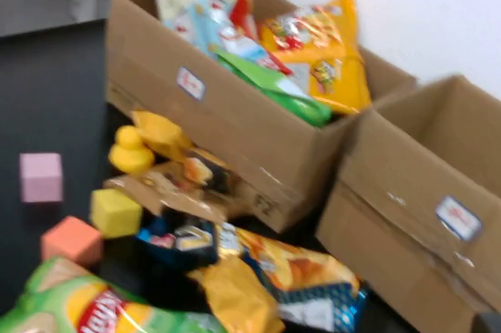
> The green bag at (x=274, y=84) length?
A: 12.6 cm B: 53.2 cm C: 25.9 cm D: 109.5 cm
A
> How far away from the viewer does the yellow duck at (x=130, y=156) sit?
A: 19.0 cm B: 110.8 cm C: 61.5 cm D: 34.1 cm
C
